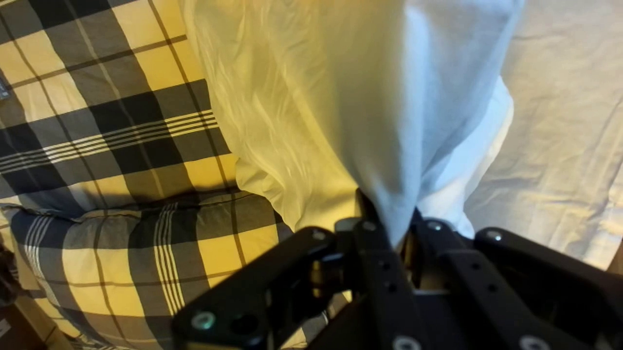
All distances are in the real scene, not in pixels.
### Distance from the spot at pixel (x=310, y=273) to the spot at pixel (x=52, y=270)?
34 in.

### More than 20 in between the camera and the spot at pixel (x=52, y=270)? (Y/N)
Y.

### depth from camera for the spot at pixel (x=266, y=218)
27 in.

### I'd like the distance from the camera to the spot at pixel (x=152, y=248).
28 in.

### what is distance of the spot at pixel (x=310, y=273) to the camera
5 in.

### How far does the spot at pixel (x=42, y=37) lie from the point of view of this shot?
28 in.

